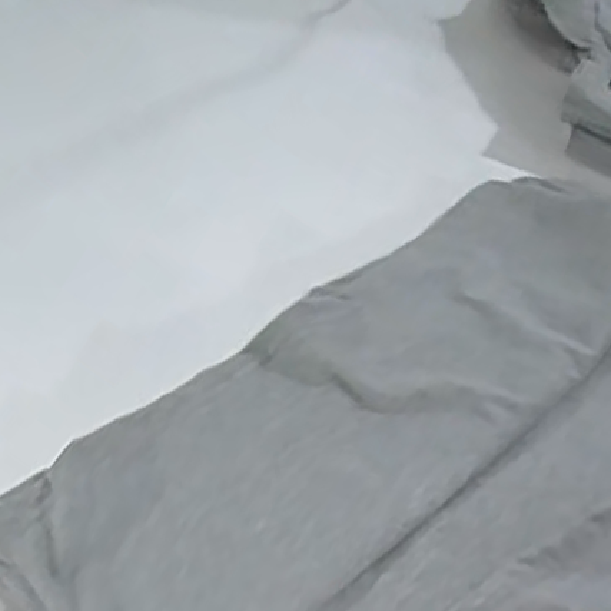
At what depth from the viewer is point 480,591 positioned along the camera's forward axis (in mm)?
540

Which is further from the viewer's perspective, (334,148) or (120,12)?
(120,12)

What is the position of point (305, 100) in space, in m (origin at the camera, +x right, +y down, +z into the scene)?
(0.000, -0.194, 0.857)

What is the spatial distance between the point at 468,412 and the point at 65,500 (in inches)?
10.20

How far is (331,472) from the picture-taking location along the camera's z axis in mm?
591

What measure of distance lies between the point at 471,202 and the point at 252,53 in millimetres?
294

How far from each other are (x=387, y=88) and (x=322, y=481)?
0.417m

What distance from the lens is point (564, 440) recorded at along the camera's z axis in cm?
59.0

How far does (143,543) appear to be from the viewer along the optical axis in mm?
556

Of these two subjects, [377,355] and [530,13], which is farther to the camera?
[530,13]

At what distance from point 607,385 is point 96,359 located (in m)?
0.390

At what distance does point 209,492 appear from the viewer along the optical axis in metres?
0.581

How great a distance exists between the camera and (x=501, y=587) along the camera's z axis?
542 mm

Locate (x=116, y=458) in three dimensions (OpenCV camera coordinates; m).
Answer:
(-0.118, 0.096, 0.589)

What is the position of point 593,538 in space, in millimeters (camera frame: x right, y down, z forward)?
(176, 143, 561)

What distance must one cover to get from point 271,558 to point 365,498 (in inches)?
2.71

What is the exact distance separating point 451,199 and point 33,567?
461 mm

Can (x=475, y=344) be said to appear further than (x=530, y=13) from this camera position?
No

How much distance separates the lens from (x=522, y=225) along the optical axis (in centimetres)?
71.2

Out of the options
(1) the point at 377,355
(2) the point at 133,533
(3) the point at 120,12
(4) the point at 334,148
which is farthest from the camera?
(3) the point at 120,12

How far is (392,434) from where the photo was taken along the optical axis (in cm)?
60.0

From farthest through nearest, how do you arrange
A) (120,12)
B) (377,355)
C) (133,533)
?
1. (120,12)
2. (377,355)
3. (133,533)

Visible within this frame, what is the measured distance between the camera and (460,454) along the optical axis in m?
0.586
